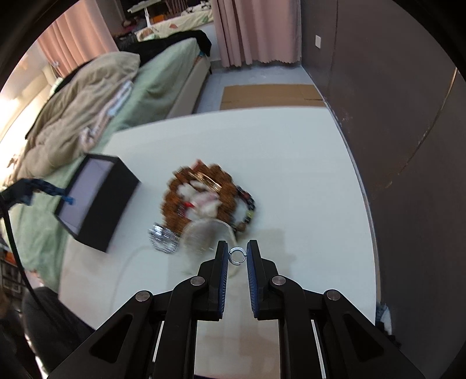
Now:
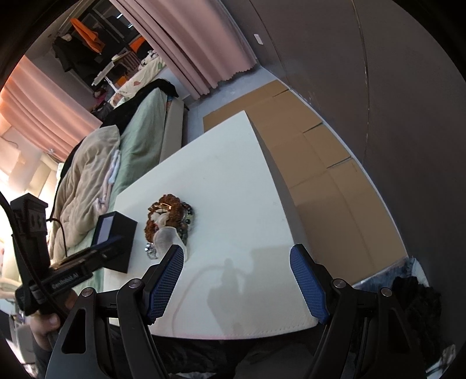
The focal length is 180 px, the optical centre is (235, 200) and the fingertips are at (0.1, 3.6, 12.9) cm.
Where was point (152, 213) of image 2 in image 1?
[182, 183]
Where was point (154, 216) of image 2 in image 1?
[186, 191]
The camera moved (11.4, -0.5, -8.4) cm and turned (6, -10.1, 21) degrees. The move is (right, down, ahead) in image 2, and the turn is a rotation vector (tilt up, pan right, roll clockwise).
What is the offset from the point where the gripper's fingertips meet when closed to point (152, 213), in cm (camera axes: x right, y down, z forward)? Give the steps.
Same point in image 1: (182, 183)
Lens distortion: small
Corrected for the turn = (182, 183) rotated by (-6, 10.1, -21) degrees = (215, 216)
Shift in x = 215 - 152 = 63 px
Pixels from centre = 215 - 235 = -20 px
Depth = (focal length * move right - pixels from centre * move ahead) / shift = (180 * 11.4 - (-20) * (-8.4)) / 63 = (2052 - 168) / 63 = 1884 / 63 = 29.9 cm
Right of the camera ~ -14.9 cm
Down from the camera ~ 2.3 cm
From the fingertips = (right, down, depth) - fingertips = (-14.9, 2.3, 29.9) - (0.1, 3.6, 12.9) = (-15.0, -1.3, 17.0) cm
Would the fingertips close on that exact spot? no
